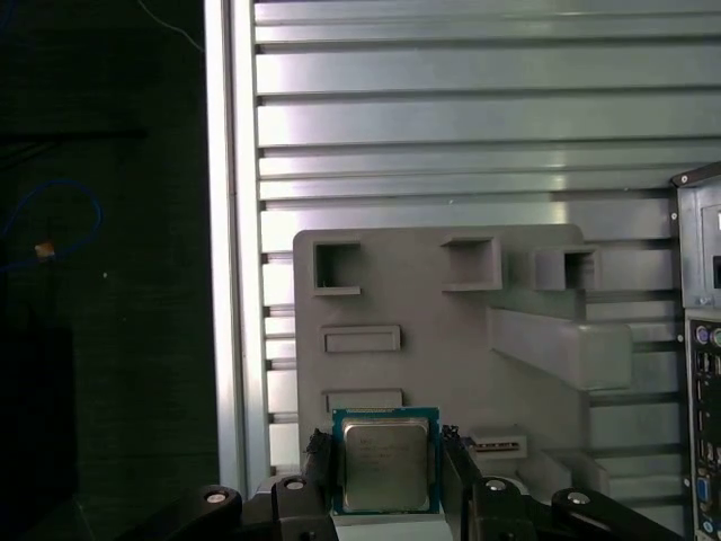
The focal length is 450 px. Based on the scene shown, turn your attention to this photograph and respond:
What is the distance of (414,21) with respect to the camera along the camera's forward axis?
13.42 inches

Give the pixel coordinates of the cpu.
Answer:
[385,462]

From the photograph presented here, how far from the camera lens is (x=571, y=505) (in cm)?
10.3

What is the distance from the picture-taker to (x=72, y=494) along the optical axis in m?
1.143

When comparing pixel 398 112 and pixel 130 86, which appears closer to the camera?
pixel 398 112

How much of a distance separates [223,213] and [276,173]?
50mm

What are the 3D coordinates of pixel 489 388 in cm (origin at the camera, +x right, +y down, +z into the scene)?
(9.6, 8.4, 33.1)

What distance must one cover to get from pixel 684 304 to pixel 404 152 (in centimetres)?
24.2

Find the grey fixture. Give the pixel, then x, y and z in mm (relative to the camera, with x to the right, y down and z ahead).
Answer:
[451, 337], at (67, 45, 330)

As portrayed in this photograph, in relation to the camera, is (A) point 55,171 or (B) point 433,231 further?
(A) point 55,171

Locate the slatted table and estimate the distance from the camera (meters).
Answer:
[451, 112], 0.341 meters

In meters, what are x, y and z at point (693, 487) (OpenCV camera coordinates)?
(0.250, 0.159, 0.332)

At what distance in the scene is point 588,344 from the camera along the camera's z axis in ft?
0.631

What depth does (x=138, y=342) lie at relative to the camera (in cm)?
116.5

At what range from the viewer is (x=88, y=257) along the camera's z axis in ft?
3.821

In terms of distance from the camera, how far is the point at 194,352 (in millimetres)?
1171

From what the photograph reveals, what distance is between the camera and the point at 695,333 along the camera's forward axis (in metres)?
0.324

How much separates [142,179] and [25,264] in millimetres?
376

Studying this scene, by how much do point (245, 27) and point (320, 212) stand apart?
6.01 inches

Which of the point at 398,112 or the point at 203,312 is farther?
the point at 203,312
